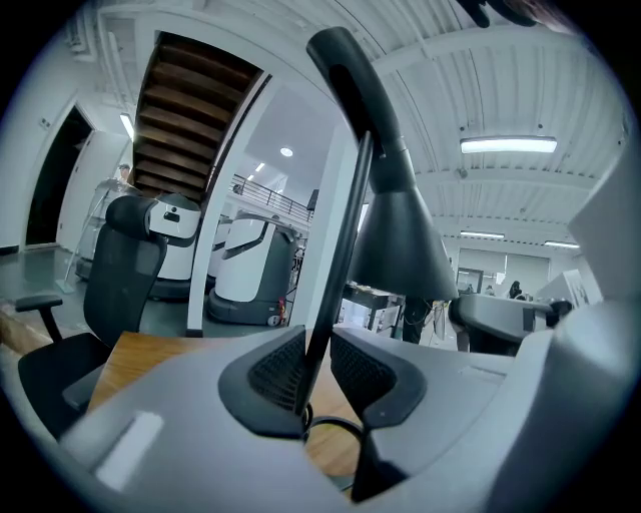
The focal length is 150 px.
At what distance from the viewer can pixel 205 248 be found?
0.875 meters

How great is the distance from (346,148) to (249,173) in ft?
21.431

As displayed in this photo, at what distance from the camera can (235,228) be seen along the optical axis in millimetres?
1272

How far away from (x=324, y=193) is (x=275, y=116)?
445.0 centimetres

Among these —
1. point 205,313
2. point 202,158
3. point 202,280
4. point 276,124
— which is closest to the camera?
point 202,280

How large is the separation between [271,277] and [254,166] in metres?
6.913

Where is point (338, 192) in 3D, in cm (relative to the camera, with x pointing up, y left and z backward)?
(53.7, -14.8, -125.8)

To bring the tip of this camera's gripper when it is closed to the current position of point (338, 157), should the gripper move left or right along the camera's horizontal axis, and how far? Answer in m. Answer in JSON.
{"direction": "right", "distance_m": 0.156}

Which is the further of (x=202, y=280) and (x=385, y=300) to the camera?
(x=385, y=300)

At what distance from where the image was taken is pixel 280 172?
22.562ft

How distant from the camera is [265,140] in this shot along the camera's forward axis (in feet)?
15.415

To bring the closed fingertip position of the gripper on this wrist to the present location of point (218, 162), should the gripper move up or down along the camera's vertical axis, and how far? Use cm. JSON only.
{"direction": "up", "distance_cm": 160.2}

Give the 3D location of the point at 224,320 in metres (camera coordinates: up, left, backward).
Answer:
(-0.592, 0.865, -1.168)

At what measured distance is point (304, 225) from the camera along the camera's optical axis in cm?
716.2

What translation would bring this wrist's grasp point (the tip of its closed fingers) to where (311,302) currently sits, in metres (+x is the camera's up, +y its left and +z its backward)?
(-0.334, 0.081, -1.086)

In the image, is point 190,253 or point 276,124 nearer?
point 190,253

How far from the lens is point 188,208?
3.943 ft

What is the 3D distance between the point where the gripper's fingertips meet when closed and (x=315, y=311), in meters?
1.191

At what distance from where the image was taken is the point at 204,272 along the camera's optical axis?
34.86 inches

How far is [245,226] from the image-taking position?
1.268 metres

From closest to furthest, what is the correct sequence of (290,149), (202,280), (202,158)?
(202,280), (202,158), (290,149)

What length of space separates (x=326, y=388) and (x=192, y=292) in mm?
1015

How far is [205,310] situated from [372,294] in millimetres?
1729

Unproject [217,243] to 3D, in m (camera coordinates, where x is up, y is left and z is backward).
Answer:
(0.143, 1.404, -1.830)

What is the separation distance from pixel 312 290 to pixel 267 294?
479 mm

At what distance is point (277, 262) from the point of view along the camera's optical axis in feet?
4.718

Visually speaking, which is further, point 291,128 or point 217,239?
point 291,128
